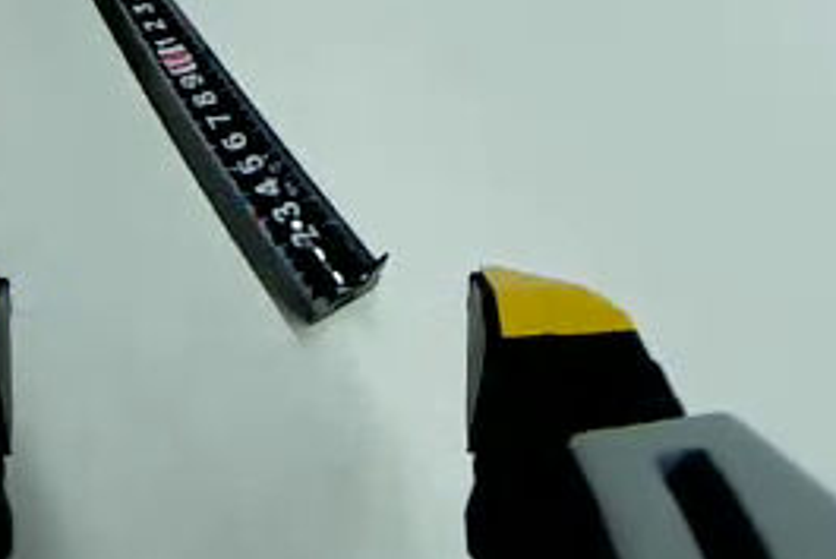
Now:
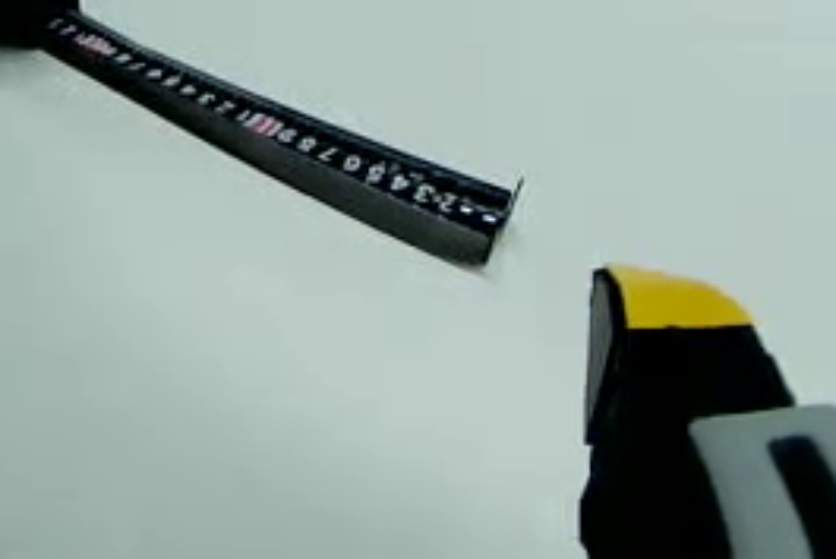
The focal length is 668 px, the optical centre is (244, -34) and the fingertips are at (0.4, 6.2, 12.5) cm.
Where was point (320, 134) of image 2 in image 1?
[224, 93]
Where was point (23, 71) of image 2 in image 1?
out of view
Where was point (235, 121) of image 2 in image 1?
[152, 44]
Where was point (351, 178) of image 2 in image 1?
[220, 159]
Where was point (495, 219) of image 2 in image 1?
[343, 286]
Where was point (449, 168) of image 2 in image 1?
[327, 199]
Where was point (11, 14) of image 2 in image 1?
out of view
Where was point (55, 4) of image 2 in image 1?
out of view
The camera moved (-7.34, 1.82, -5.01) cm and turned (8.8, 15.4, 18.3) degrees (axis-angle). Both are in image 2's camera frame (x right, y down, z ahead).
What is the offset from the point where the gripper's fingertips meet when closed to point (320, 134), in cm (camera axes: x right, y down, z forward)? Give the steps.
Same point in image 1: (224, 93)
Lens distortion: small
Without the rotation = (224, 93) rotated by (-8.8, -15.4, -18.3) degrees = (99, 239)
Parallax in x = 99 - 320 = -221 px
Pixels from centre = 99 - 244 = -145 px
Depth = (focal length · move right - pixels from centre · move ahead) / parallax = (668 · (-7.34) - (-145) · (-5.01)) / (-221) = (-4903.12 - 726.45) / (-221) = -5629.57 / (-221) = 25.5 cm
Right of the camera ≈ 3.0 cm
Down from the camera ≈ 6.6 cm
From the fingertips = (right, down, depth) - fingertips = (3.0, 6.6, 25.5) - (0.4, 6.2, 12.5) = (2.6, 0.4, 13.0) cm
If I closed now, would that point be between the fingertips? no
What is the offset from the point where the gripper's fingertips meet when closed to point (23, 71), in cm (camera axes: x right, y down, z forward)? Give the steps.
Same point in image 1: out of view, so can't triangulate
Estimated depth ≈ 31.4 cm
Right of the camera ≈ -10.9 cm
Down from the camera ≈ 5.1 cm
From the fingertips = (right, down, depth) - fingertips = (-10.9, 5.1, 31.4) - (0.4, 6.2, 12.5) = (-11.3, -1.1, 18.9) cm
If I closed now, would that point be between the fingertips? no
